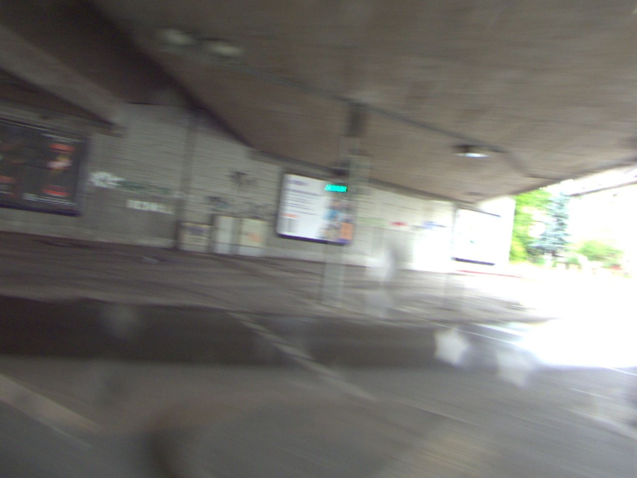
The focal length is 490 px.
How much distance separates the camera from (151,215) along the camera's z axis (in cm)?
1818

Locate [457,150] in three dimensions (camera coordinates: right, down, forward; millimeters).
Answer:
(3921, -2420, 13958)

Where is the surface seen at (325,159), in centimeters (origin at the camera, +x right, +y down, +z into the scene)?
(29, -306, 1951)

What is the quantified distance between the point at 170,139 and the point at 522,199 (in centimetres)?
2187

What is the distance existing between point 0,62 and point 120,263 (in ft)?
18.0

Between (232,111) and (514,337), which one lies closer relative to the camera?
(514,337)

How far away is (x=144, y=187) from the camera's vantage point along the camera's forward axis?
17963 mm

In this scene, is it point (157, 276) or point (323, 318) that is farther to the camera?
point (157, 276)

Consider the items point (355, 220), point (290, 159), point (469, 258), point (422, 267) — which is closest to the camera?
point (290, 159)

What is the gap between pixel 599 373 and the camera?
7080mm

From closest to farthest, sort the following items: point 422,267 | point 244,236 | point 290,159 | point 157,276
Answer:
1. point 157,276
2. point 244,236
3. point 290,159
4. point 422,267

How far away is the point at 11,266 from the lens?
360 inches

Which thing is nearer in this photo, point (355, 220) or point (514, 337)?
point (514, 337)

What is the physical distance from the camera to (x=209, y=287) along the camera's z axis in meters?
10.4

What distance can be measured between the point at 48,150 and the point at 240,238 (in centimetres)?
747

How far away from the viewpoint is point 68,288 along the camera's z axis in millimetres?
7895

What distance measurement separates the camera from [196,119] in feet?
61.5

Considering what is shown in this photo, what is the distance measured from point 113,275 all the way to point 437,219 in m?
18.9

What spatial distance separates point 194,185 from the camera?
745 inches

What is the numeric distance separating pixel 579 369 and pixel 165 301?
6.43 metres

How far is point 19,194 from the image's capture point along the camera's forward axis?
52.0 ft

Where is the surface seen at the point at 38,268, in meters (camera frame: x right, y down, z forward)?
(-5.41, 0.54, 9.30)

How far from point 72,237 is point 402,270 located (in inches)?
568
